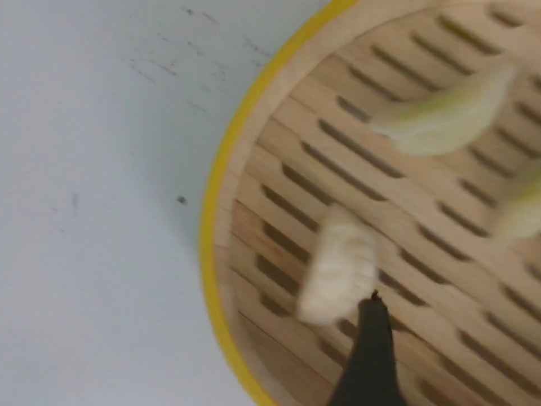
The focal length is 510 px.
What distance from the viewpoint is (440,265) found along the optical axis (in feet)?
0.707

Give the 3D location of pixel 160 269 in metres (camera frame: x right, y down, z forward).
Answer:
(-0.055, 0.034, 0.262)

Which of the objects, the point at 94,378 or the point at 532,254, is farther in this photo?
the point at 94,378

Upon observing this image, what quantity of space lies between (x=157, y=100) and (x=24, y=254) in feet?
0.354

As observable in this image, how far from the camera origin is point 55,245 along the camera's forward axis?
0.274 m

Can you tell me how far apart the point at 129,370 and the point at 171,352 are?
0.078 feet

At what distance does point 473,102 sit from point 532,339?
0.329 ft

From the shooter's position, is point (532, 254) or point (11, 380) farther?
point (11, 380)

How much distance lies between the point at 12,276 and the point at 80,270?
3.9cm

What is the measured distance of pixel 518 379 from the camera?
8.19 inches

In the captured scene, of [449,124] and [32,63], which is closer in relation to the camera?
[449,124]

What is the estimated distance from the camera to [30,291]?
0.275m

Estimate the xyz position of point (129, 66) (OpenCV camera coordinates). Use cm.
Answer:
(-7.3, -7.1, 27.3)

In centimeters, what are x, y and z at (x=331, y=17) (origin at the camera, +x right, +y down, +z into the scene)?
(2.5, -7.7, 21.5)

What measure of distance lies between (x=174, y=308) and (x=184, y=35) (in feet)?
0.457

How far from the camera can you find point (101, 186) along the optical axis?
0.890 ft

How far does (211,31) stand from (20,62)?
10.9cm

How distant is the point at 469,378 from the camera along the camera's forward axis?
0.696 feet

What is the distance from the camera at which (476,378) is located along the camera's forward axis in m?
0.211

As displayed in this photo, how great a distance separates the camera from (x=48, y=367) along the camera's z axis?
10.67 inches

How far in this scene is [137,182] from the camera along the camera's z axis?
0.267 meters
